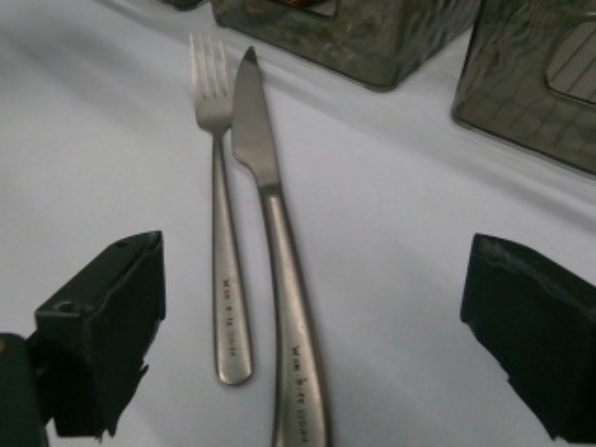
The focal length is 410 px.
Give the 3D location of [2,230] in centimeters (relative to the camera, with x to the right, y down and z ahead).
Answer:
(-13.7, 0.3, 17.8)

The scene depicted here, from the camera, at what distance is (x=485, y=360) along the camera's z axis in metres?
0.133

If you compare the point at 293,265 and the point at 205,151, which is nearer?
the point at 293,265

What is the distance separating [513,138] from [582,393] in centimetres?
15.1

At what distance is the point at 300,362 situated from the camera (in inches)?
5.25

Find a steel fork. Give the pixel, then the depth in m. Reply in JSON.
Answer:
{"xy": [220, 200], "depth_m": 0.179}

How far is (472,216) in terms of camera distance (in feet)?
0.550

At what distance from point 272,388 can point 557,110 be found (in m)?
0.156

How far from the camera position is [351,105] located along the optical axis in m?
0.218

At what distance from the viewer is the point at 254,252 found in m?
0.163

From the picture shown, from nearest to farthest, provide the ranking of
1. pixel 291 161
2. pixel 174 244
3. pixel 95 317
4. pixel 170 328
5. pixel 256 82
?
pixel 95 317 → pixel 170 328 → pixel 174 244 → pixel 291 161 → pixel 256 82

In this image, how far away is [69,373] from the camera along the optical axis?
0.208ft

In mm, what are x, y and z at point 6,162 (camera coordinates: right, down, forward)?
(-157, -33, 206)

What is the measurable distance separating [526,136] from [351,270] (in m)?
0.104

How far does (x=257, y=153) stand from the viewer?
19.4 cm

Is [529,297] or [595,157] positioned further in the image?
[595,157]

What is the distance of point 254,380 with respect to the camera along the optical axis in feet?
0.433

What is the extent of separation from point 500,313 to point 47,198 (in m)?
0.196
